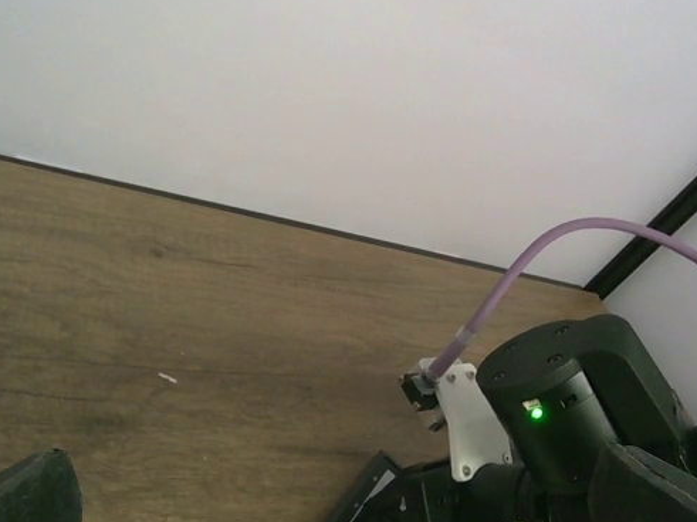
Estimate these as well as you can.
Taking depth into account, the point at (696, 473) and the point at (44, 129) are 59.0 cm apart.
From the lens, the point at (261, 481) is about 39.8 cm away.
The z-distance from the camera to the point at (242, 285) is 54.6 cm.
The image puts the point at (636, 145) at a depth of 79.0 cm.
